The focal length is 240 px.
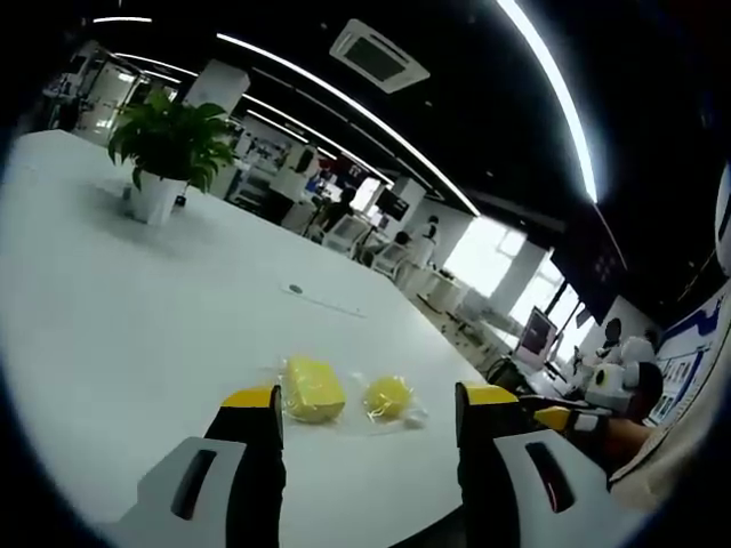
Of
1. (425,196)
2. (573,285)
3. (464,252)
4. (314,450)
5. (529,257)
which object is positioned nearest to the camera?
(314,450)

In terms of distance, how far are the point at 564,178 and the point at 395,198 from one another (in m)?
2.752

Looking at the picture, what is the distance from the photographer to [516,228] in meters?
4.979

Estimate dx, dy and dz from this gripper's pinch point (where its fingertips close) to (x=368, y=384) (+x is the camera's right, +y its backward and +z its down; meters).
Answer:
(0.000, -0.315, 0.165)

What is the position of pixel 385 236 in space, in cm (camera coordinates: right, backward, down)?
(26.8, -413.2, -63.3)

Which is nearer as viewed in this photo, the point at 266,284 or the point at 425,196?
the point at 266,284

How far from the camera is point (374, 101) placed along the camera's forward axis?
3342 mm

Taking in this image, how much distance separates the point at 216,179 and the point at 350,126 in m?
4.009

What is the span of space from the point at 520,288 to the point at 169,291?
5584mm

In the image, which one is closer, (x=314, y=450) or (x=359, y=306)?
(x=314, y=450)

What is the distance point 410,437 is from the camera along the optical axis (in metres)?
0.347

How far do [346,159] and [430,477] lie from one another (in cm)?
375.8

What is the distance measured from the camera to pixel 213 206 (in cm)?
80.0

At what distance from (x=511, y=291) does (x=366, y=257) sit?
3374mm

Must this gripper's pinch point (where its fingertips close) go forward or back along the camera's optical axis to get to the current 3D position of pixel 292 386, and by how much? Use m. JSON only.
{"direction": "forward", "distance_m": 0.159}

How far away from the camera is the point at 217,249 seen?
54.7cm

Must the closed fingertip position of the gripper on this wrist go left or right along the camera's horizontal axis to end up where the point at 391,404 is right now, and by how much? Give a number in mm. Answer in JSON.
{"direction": "right", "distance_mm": 38}

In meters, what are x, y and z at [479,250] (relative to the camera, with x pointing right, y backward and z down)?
(2.697, -5.542, -0.572)

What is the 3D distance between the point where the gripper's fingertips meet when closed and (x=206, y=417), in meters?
0.224

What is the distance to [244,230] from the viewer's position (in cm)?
79.0

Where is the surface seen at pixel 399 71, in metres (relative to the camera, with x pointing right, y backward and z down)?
(0.301, -1.828, -2.079)

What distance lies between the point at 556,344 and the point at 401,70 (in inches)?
115.86

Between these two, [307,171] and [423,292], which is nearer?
[307,171]

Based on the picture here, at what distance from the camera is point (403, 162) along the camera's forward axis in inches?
232.01

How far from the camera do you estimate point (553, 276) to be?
13.325 ft

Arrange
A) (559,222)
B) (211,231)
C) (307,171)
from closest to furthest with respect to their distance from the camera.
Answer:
(211,231) < (307,171) < (559,222)

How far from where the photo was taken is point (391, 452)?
0.296m
